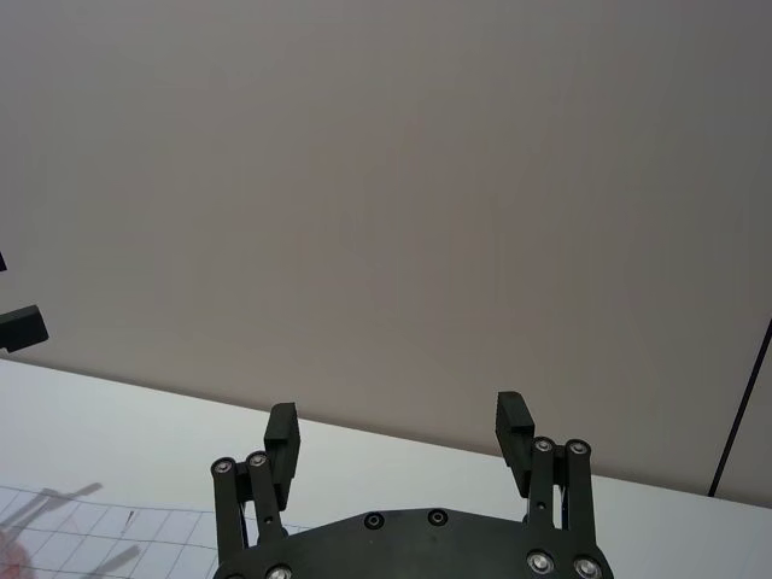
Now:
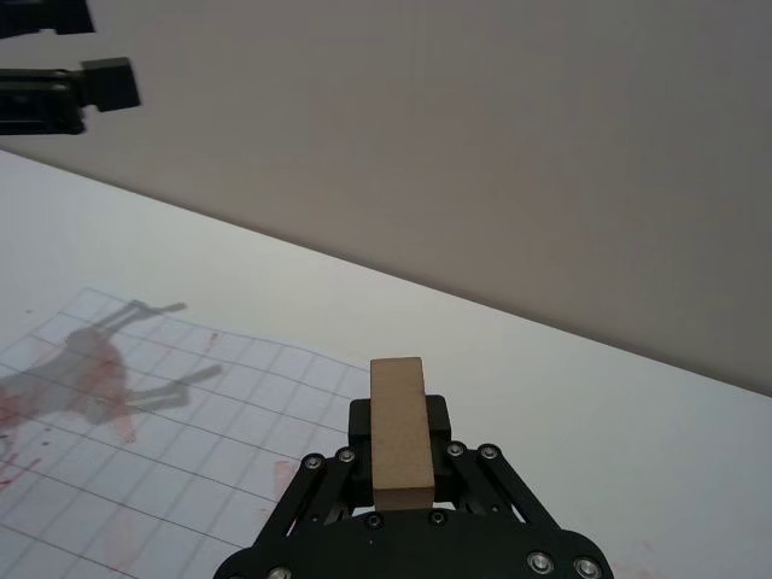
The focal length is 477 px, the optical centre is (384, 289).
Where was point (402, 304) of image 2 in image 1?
[316, 449]
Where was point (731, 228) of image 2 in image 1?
[569, 350]
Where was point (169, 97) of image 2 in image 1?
[82, 282]
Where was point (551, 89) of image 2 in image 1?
[408, 258]
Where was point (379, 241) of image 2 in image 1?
[290, 391]
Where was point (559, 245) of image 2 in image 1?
[443, 378]
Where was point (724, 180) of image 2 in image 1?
[552, 315]
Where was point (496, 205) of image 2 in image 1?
[384, 351]
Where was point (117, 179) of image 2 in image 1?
[30, 358]
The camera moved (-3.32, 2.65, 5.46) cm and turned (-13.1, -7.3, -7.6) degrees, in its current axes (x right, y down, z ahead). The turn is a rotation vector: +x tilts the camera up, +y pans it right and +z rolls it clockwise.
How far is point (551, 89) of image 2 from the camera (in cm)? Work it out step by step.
In image 1: (408, 258)
Lens distortion: small
Corrected for the turn = (408, 258) rotated by (13.1, 7.3, 7.6) degrees = (484, 152)
Parallax in x = 484 - 551 = -67 px
Pixels from centre = 484 - 384 = 100 px
Depth = (focal length * move right - pixels from centre * move ahead) / parallax = (477 * (-3.32) - 100 * 5.46) / (-67) = (-1583.64 - 546) / (-67) = -2129.64 / (-67) = 31.8 cm
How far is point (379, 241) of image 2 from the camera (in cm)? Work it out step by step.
In image 1: (290, 391)
Lens distortion: small
Corrected for the turn = (290, 391) rotated by (13.1, 7.3, 7.6) degrees = (348, 271)
Parallax in x = 348 - 379 = -31 px
Pixels from centre = 348 - 384 = -36 px
Depth = (focal length * move right - pixels from centre * move ahead) / parallax = (477 * (-3.32) - (-36) * 5.46) / (-31) = (-1583.64 - (-196.56)) / (-31) = -1387.08 / (-31) = 44.7 cm
